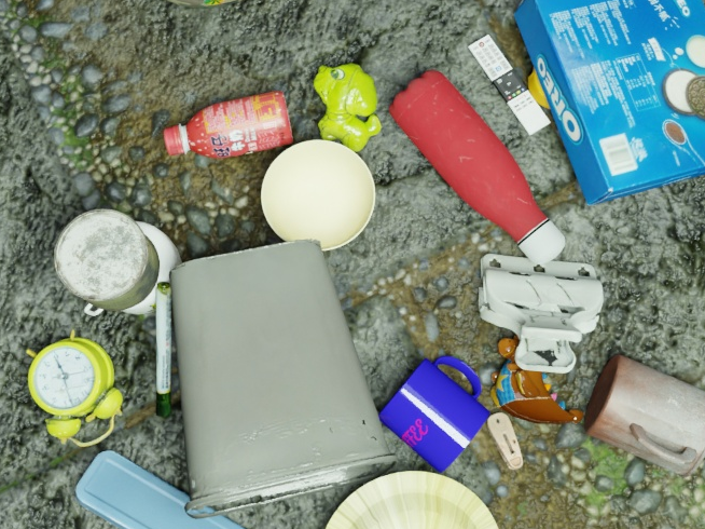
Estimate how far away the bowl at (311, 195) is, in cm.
105.8
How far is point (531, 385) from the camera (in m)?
0.989
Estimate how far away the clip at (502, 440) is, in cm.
101.7
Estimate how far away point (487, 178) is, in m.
1.026
